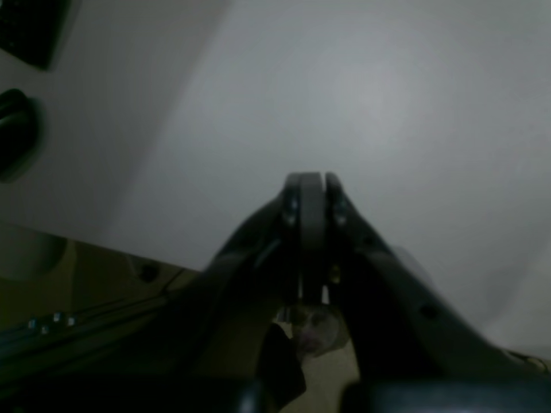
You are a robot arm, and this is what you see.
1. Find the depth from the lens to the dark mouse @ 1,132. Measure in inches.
It's about 13.3 in away.
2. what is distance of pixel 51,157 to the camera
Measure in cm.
Approximately 33.0 cm.
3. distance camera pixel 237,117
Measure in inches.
I'd say 9.2 in.
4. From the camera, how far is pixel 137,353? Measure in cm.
5.4 cm or so.
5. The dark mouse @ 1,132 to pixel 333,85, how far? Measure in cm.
Looks like 33.7 cm.
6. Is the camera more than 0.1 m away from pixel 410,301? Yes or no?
no
